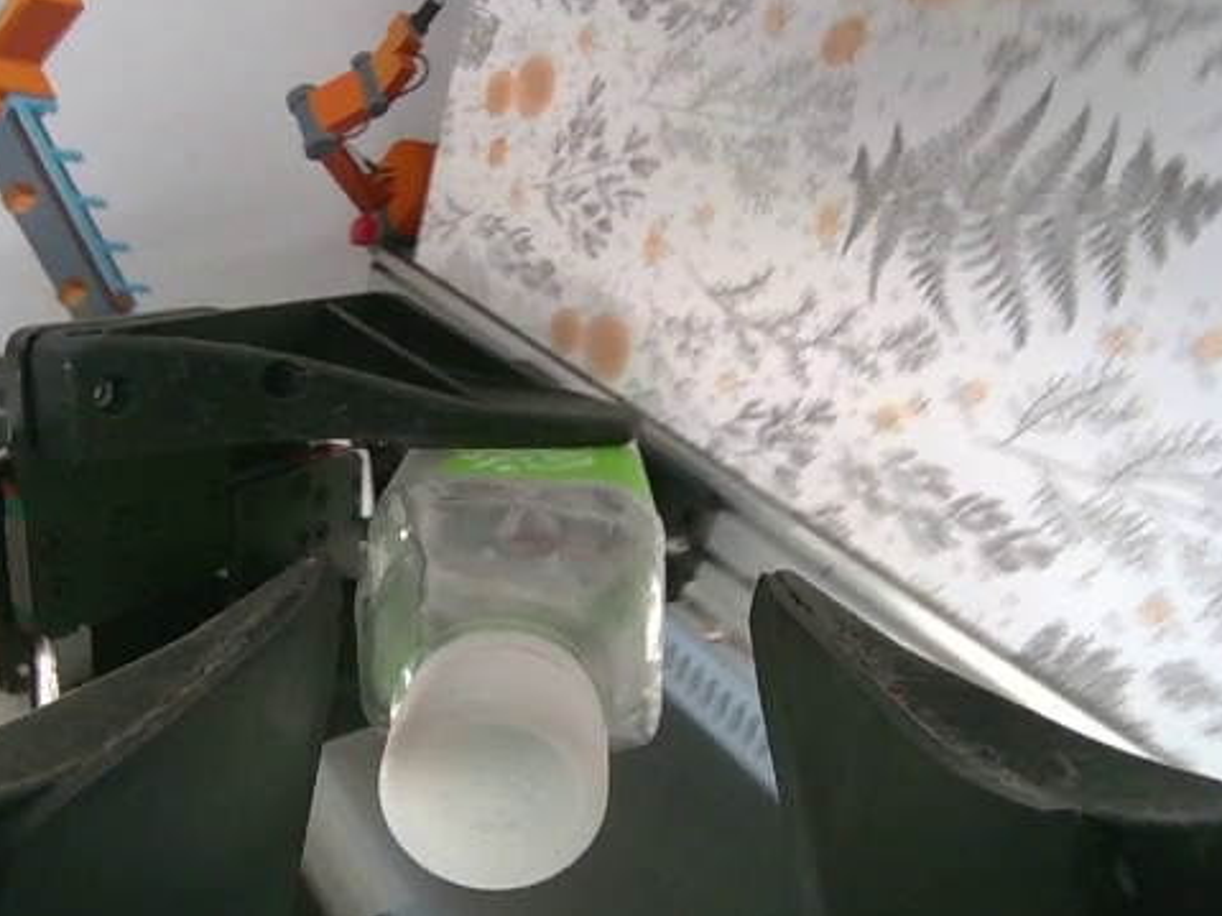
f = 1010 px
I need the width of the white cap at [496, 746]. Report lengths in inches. approx. 1.2 in
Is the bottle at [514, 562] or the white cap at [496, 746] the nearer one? the white cap
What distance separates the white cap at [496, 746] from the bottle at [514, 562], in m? approx. 0.037 m
